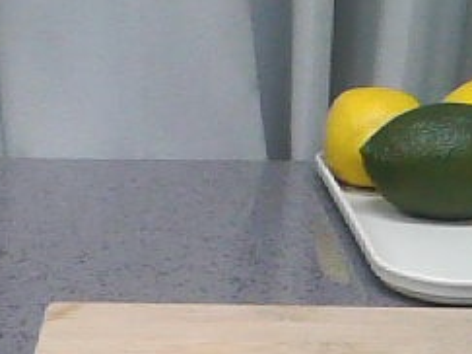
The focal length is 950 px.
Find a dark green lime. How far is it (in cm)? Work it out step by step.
Pixel: (445, 160)
Opposite edges: (444, 104), (444, 218)
Apparent span = 218 - 104 = 114 px
Real span: about 6.3 cm
Distance from the camera = focal length * real span / apparent span = 950 * 6.3 / 114 = 52.5 cm
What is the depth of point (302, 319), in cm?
37.3
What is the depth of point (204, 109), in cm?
68.3
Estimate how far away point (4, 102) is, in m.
0.677
